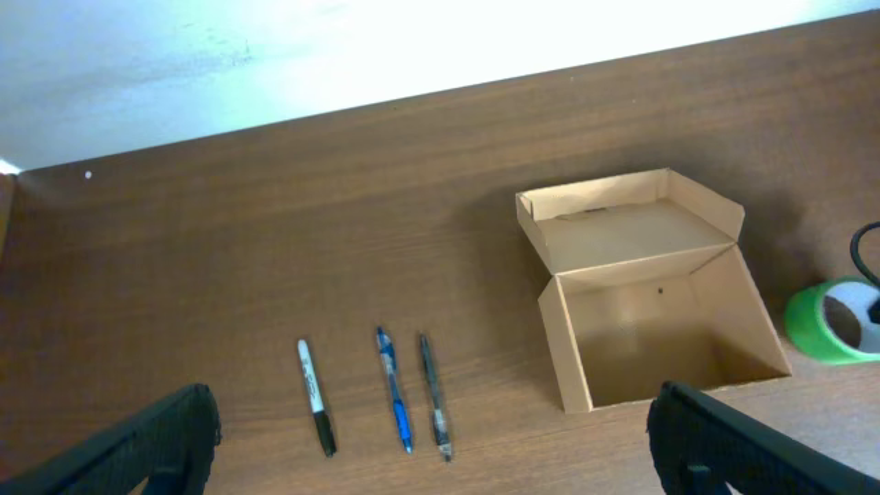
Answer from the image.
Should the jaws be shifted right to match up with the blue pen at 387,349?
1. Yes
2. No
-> 2
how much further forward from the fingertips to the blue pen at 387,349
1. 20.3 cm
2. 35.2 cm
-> 2
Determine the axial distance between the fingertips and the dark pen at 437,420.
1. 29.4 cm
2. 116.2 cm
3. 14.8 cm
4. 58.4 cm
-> 1
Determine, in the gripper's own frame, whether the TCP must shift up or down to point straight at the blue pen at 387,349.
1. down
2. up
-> 1
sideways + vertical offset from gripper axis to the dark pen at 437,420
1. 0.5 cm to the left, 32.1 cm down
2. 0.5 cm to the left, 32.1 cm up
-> 1
